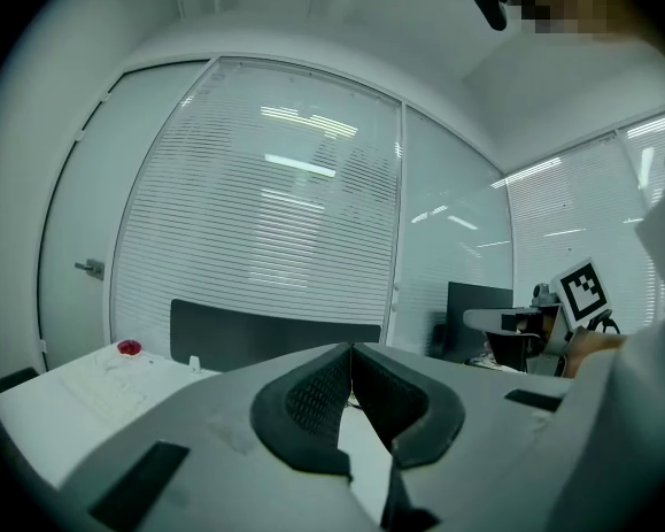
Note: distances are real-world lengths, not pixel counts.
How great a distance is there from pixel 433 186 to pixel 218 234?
107.8 centimetres

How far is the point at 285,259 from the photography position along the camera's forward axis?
25.07 inches

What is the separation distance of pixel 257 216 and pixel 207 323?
41.9 centimetres

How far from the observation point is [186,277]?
0.540 m

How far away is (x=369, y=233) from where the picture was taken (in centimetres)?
72.8

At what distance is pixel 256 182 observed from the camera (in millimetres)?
619

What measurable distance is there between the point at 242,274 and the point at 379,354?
0.615 m

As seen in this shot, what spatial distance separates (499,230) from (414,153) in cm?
94.0

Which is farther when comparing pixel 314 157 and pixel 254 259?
pixel 314 157

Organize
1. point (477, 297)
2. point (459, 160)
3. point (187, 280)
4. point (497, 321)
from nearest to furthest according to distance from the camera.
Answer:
point (497, 321) → point (187, 280) → point (477, 297) → point (459, 160)

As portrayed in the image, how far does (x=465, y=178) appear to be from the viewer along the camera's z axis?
3.041ft

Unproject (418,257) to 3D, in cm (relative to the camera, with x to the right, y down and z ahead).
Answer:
(41.5, -3.7, 77.7)

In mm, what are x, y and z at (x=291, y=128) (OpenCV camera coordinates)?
(-199, -627, 658)

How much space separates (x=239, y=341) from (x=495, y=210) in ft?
5.960

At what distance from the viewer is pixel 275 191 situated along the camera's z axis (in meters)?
0.637

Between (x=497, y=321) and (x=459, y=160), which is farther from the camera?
(x=459, y=160)

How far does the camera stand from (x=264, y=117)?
0.628 m

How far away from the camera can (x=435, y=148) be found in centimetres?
87.2

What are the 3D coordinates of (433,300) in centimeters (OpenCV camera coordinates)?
(50.9, 17.9, 78.9)

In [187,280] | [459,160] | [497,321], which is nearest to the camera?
[497,321]

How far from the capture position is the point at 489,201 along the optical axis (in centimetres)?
99.5

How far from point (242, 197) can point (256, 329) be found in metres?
0.487

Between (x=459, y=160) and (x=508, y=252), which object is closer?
(x=459, y=160)
